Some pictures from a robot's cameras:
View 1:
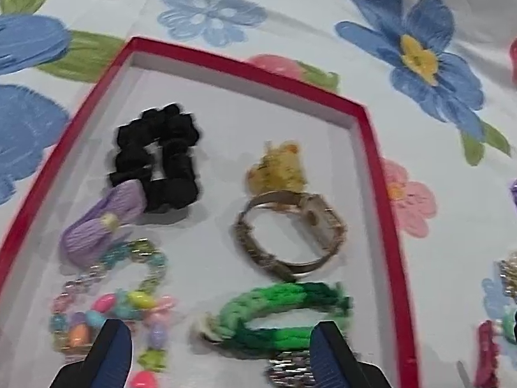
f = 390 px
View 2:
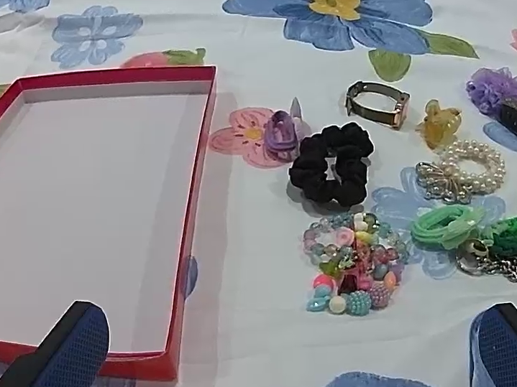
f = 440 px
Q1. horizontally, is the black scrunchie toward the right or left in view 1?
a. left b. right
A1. a. left

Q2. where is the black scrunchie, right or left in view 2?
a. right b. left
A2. a. right

